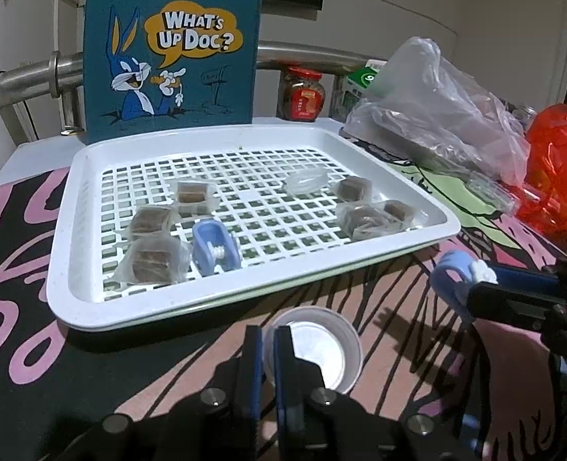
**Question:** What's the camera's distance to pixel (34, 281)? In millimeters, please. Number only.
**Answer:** 174

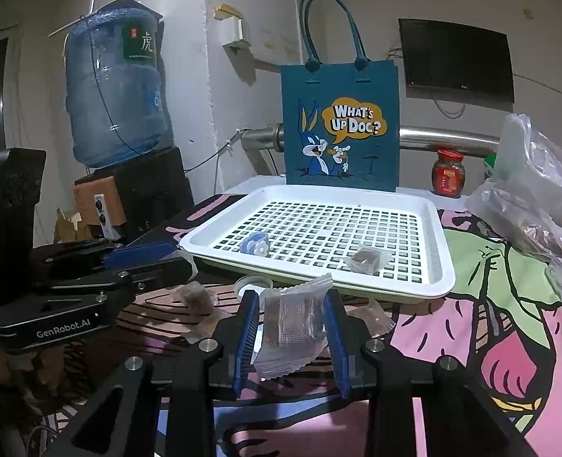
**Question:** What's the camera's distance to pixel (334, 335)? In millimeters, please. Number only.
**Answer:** 87

